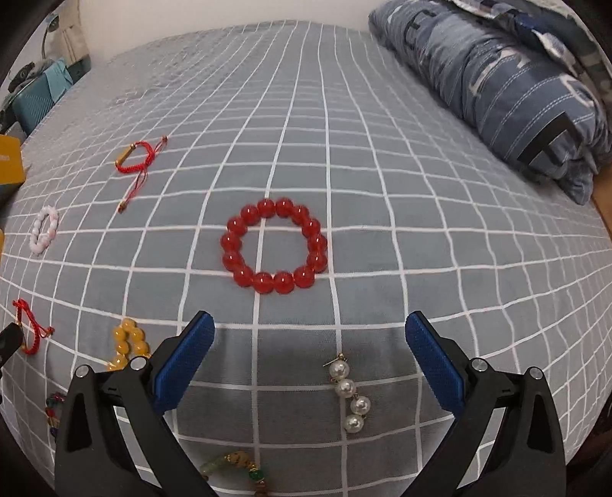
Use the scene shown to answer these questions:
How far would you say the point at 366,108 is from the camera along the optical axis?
31.1 centimetres

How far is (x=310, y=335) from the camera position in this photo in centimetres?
13.3

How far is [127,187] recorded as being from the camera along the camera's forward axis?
17.9 centimetres

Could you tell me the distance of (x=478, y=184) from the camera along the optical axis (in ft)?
0.721

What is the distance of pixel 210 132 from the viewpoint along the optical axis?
238mm

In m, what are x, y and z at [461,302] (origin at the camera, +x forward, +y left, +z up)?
(0.146, -0.110, -0.040)

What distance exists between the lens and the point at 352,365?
0.409 feet

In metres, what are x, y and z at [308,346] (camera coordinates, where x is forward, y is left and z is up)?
(0.129, 0.002, -0.057)

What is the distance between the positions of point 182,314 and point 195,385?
4.6cm

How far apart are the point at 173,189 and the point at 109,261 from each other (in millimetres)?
86

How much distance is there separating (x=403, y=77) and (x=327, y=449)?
740 mm

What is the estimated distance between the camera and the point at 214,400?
106 millimetres

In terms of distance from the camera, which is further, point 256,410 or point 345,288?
point 345,288

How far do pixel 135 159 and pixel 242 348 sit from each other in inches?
9.77

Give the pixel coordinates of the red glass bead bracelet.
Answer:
(273, 246)

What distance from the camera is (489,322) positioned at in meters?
0.137

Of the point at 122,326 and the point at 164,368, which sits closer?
the point at 164,368

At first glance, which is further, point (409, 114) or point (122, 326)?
point (409, 114)
